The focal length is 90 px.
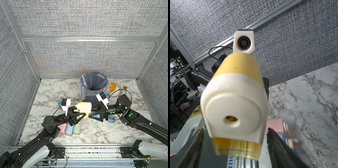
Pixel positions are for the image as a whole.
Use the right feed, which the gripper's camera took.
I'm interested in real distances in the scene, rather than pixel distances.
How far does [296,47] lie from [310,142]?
0.50 meters

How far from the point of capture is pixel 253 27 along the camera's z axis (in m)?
0.57

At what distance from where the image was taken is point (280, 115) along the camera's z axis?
50.3cm

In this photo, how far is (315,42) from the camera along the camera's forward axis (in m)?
0.66

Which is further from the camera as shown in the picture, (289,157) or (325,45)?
(325,45)

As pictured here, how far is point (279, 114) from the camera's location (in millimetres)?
509

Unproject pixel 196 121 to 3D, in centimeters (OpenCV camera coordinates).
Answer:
(-44.3, 27.1, 65.1)

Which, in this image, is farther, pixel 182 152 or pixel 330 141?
pixel 330 141

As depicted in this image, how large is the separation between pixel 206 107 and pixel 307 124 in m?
0.47

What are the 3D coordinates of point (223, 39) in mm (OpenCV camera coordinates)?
(-200, -273, 585)

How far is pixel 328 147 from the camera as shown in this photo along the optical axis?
0.36m

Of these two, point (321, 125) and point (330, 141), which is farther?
point (321, 125)

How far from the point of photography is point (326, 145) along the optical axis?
0.36m

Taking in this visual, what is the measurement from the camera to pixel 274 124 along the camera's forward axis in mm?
388

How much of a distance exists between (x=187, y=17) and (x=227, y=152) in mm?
716

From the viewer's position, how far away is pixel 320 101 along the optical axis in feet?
1.62

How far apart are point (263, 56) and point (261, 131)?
645 mm
